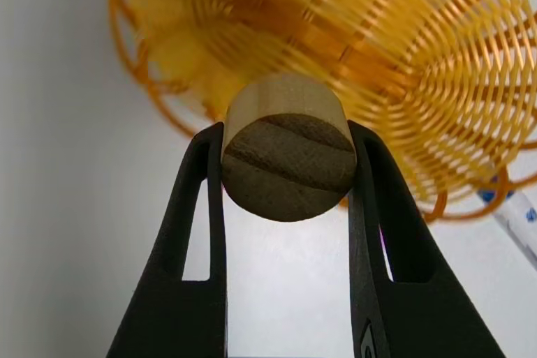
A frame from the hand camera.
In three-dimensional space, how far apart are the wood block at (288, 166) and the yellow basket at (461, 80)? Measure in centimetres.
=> 11.8 cm or so.
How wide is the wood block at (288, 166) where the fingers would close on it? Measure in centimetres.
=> Probably around 2.8 cm.
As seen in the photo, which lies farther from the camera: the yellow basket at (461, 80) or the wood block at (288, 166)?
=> The farther one is the yellow basket.
